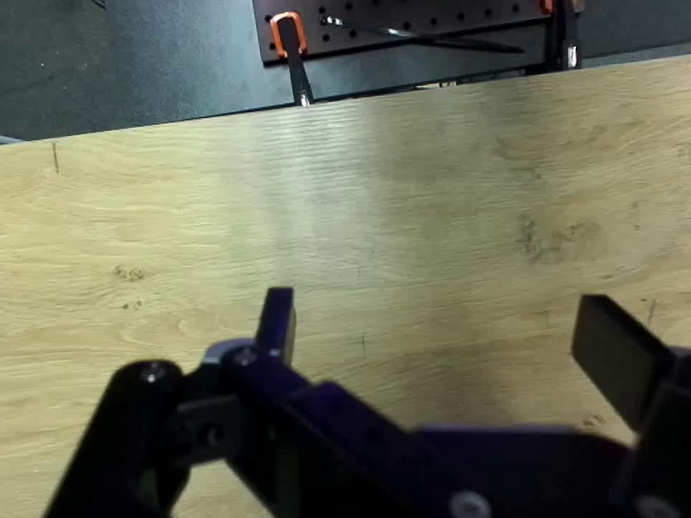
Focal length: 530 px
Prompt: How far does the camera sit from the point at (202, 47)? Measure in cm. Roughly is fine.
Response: 126 centimetres.

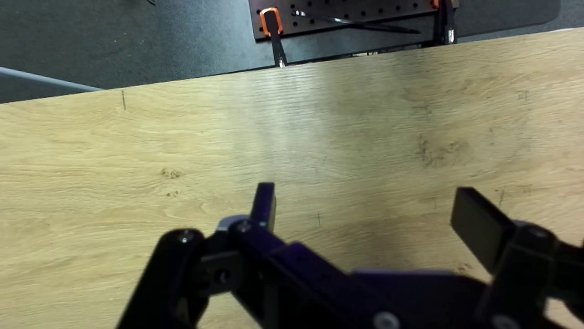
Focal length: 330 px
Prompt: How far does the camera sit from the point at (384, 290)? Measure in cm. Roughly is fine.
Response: 9 centimetres.

